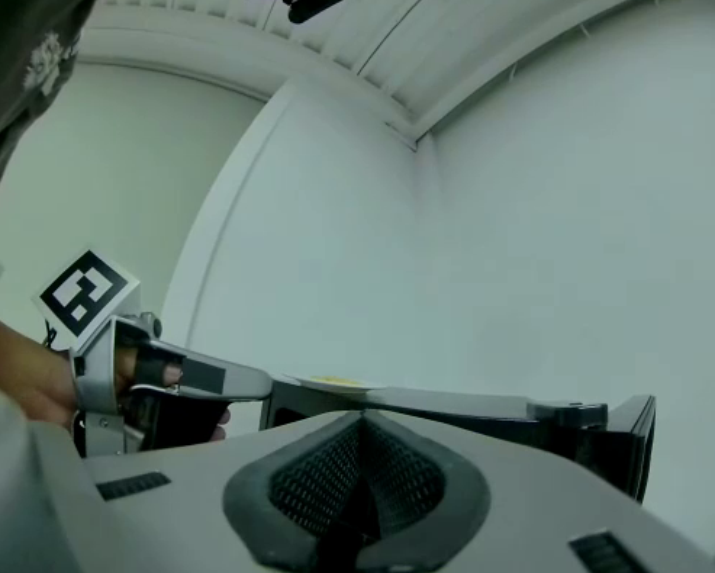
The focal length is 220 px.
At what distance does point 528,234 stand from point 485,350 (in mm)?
505

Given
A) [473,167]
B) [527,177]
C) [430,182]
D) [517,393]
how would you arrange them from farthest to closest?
[430,182]
[473,167]
[527,177]
[517,393]

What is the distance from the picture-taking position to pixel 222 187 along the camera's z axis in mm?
733

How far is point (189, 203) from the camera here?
2.982 feet

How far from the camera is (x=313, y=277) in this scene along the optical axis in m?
0.83

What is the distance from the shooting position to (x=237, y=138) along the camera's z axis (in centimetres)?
110.2

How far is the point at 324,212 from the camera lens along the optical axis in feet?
3.06

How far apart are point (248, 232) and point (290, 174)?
347mm

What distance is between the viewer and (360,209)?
104.4 cm

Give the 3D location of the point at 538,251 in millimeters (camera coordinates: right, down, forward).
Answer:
(690, -146, 689)

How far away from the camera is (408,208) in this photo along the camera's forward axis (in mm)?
1241

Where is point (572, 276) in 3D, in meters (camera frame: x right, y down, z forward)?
(0.733, -0.050, 0.565)

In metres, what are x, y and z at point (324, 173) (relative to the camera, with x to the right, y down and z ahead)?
(-0.162, -0.544, 0.999)

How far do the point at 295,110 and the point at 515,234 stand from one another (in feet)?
4.16

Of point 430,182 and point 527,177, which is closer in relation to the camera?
point 527,177

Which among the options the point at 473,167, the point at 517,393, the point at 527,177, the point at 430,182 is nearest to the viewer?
the point at 517,393

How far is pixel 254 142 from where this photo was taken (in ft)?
2.79

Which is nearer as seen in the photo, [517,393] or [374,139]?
[517,393]

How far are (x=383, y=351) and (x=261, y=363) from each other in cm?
48.2

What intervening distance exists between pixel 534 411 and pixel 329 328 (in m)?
0.71

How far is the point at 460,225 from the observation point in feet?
3.38

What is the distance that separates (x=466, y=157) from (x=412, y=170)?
391 mm
